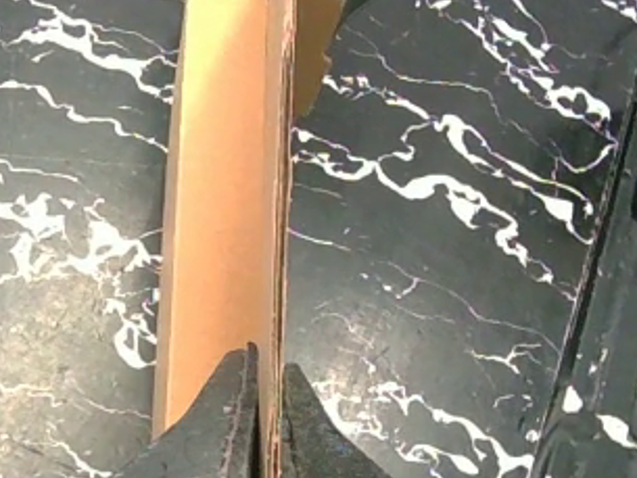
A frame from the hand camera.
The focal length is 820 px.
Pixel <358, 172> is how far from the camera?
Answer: 45 centimetres
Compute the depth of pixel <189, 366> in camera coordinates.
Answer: 24 centimetres
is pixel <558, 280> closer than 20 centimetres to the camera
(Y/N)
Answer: N
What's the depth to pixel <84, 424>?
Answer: 35 centimetres
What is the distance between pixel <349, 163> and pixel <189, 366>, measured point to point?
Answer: 23 centimetres
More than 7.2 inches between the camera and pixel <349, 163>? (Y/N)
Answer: Y
